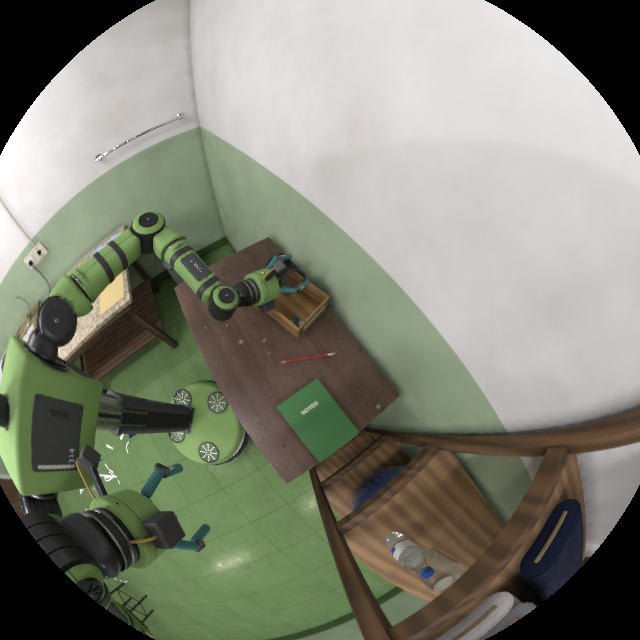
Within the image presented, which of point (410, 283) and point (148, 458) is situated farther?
point (148, 458)

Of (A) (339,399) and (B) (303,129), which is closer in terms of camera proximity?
(B) (303,129)

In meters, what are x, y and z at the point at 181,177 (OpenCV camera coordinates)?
(-0.988, -1.017, 1.089)

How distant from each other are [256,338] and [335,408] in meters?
0.33

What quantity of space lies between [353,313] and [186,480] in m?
1.64

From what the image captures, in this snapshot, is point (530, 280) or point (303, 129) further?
point (303, 129)

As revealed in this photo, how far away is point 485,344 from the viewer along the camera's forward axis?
0.983ft

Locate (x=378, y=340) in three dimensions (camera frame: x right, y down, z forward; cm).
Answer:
(17.0, 5.9, 61.2)

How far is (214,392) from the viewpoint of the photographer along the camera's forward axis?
1151 mm

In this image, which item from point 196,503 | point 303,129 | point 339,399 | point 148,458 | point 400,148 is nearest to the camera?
point 400,148

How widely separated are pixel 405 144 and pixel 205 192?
168.0 centimetres

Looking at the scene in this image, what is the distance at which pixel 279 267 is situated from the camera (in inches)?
17.69

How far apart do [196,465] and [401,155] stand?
1847mm

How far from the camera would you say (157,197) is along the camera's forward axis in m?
1.07

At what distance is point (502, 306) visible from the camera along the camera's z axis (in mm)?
242

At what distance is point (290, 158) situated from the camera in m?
0.46

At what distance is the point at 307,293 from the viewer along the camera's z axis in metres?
0.75

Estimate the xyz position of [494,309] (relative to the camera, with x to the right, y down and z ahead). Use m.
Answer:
(0.268, -0.016, 0.258)

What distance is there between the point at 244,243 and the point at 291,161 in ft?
3.31

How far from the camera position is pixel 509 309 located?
233 millimetres

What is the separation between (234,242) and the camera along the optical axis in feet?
5.43

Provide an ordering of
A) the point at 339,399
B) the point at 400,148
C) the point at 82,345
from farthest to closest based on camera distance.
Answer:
the point at 82,345 → the point at 339,399 → the point at 400,148

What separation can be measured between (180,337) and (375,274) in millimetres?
1637
